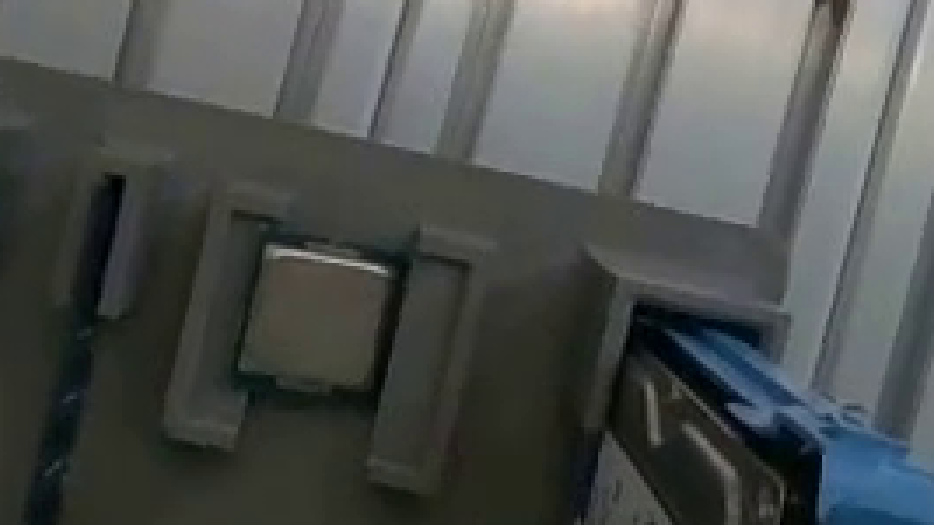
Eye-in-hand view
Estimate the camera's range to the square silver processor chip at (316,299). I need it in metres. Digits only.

0.316

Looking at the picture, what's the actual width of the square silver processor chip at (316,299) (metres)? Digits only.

0.031

